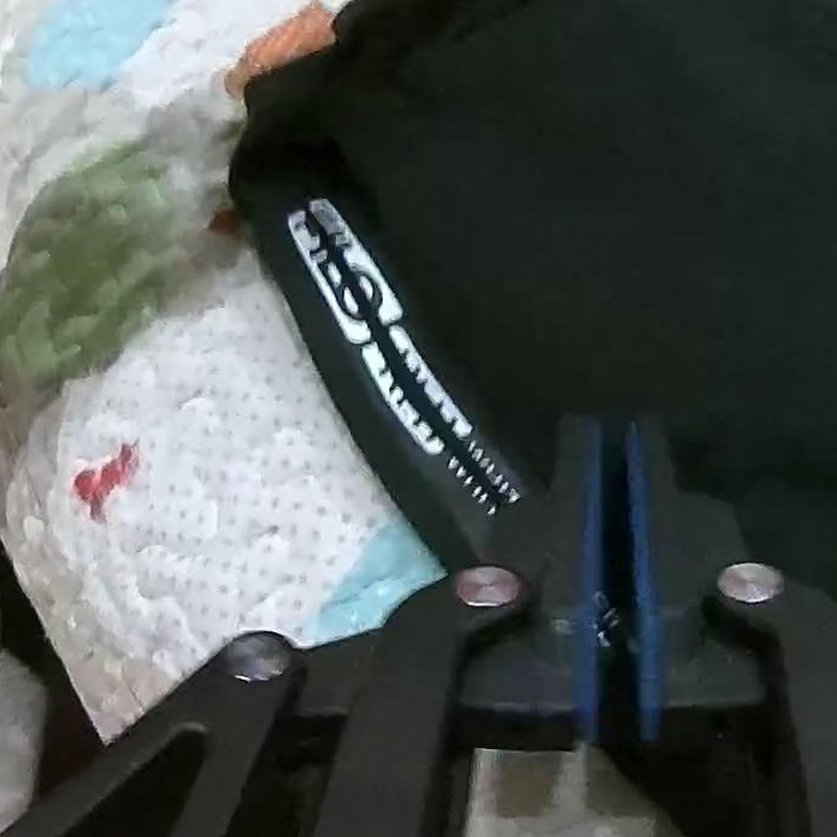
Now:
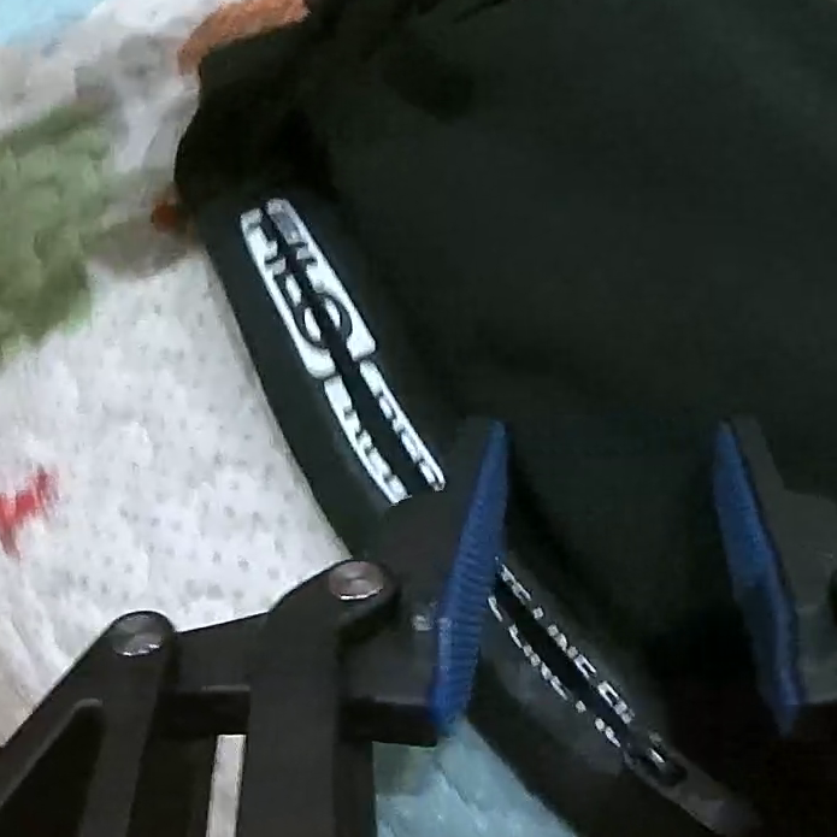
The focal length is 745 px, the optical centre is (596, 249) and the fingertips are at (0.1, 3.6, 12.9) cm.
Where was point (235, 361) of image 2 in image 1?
[287, 337]
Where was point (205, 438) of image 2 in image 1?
[264, 405]
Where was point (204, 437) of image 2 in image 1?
[263, 404]
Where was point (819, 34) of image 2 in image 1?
[798, 27]
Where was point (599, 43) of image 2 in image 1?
[585, 53]
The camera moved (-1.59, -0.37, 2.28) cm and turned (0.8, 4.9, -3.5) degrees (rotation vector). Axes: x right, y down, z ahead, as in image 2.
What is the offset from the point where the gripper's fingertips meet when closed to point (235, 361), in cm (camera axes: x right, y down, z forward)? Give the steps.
Same point in image 1: (287, 337)
Lens distortion: too large to triangulate
Depth ≈ 14.1 cm
Right of the camera ≈ -7.5 cm
Down from the camera ≈ 2.3 cm
From the fingertips = (right, down, depth) − fingertips = (-7.5, 2.3, 14.1) − (0.1, 3.6, 12.9) = (-7.6, -1.3, 1.2) cm
Would the fingertips close on that exact spot? no
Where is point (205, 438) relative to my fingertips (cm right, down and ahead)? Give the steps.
Same point in image 1: (264, 405)
Lens distortion: too large to triangulate
Depth ≈ 12.9 cm
Right of the camera ≈ -7.7 cm
Down from the camera ≈ 3.7 cm
From the fingertips = (right, down, depth) − fingertips = (-7.7, 3.7, 12.9) − (0.1, 3.6, 12.9) = (-7.8, 0.1, 0.0) cm
Would the fingertips close on that exact spot? no
